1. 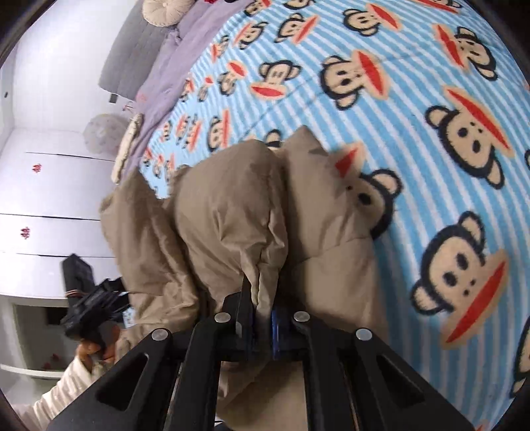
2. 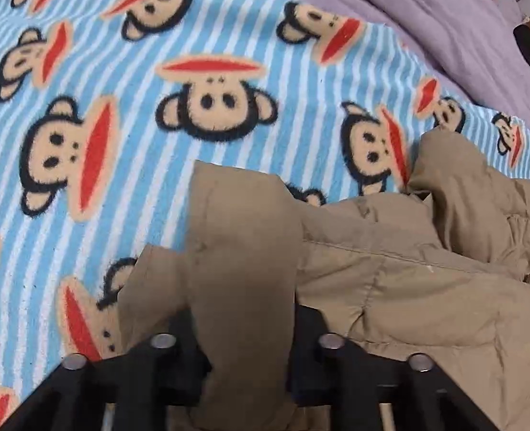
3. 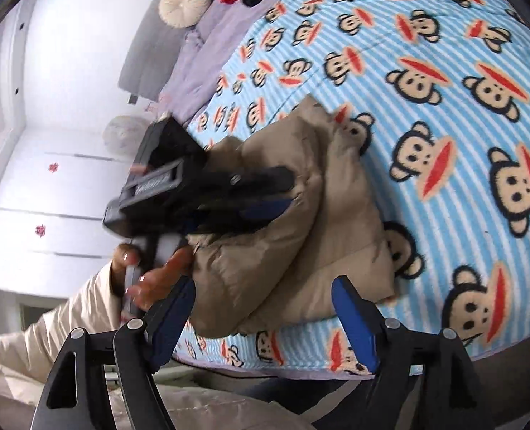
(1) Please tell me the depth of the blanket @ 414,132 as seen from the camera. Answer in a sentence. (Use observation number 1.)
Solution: Along the camera's viewing axis, the blanket @ 414,132 is 10.7 centimeters out.
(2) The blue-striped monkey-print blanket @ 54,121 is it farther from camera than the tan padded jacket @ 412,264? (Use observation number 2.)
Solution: yep
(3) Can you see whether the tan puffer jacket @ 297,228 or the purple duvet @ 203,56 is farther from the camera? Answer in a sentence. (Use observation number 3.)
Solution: Between the purple duvet @ 203,56 and the tan puffer jacket @ 297,228, the one that lies farther from the camera is the purple duvet.
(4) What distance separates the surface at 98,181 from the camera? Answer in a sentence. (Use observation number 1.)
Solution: The depth at the surface at 98,181 is 167.6 centimeters.
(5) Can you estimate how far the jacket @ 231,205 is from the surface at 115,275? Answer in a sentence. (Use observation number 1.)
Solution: The direct distance between the surface at 115,275 and the jacket @ 231,205 works out to 208.0 centimeters.
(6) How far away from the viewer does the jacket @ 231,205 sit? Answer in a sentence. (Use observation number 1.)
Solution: The range from the camera to the jacket @ 231,205 is 11.3 centimeters.
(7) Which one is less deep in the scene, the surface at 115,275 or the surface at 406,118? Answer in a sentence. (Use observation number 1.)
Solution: The surface at 115,275 and the surface at 406,118 differ in depth, and the closer of them is the surface at 406,118.
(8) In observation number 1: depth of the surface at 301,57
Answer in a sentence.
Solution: The depth at the surface at 301,57 is 18.0 centimeters.
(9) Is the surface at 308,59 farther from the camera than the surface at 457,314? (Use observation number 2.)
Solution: yep
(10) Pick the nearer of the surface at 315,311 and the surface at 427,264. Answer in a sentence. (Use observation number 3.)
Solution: The nearer to the camera, of the surface at 315,311 and the surface at 427,264, is the surface at 427,264.
